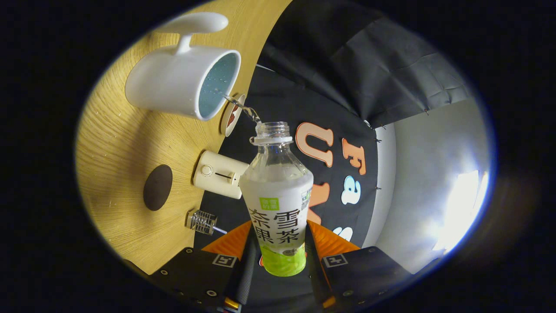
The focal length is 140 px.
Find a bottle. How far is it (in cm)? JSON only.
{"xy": [276, 178], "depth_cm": 8.6}
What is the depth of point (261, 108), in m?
0.68
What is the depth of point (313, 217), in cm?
70.2
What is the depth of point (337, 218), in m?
0.78
